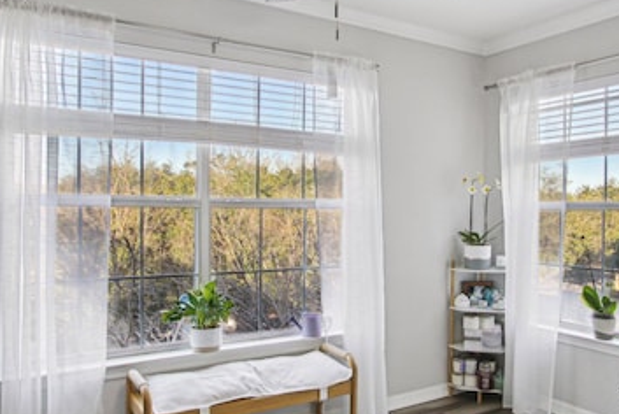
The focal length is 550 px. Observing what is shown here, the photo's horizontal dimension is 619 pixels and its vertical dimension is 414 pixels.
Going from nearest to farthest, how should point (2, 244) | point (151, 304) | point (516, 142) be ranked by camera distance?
point (2, 244) → point (151, 304) → point (516, 142)

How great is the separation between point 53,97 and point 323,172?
1.52 meters

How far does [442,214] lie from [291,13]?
177 cm

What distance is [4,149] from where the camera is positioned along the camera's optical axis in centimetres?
259

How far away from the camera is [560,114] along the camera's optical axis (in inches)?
141

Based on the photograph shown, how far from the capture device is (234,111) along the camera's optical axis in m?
3.28

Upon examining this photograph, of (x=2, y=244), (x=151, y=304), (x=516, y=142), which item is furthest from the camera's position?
(x=516, y=142)

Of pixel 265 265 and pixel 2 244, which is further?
pixel 265 265

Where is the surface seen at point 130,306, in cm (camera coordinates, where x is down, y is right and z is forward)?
(54, -96, 307)

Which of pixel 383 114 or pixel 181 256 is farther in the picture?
pixel 383 114

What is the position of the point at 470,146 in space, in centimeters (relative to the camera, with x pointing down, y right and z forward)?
(-47, 125, 417)

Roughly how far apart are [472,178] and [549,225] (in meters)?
0.74

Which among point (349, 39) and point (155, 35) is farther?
point (349, 39)

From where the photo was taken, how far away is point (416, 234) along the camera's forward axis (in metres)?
3.90

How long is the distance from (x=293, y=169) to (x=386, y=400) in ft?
5.35

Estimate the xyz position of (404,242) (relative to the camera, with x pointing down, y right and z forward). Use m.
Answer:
(0.26, 0.68, 3.85)

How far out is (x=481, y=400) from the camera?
3.89 meters

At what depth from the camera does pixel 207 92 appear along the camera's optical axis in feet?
10.5

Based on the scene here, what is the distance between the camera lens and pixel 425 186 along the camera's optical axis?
3946mm

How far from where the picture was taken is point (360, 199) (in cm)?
346

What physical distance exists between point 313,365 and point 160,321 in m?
0.89

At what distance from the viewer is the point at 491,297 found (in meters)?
3.92

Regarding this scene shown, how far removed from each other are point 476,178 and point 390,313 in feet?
4.15
